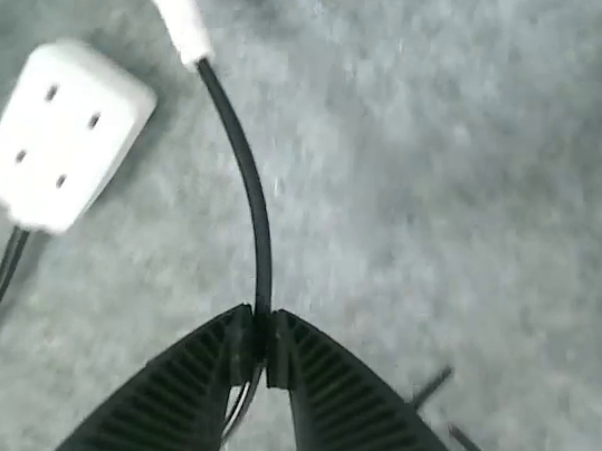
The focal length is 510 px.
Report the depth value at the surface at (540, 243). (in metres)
0.185

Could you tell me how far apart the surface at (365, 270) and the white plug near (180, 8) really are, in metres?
0.109

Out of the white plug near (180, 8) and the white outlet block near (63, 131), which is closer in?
white plug

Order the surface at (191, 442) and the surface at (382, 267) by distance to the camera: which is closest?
surface at (191, 442)

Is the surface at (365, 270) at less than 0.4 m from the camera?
Yes

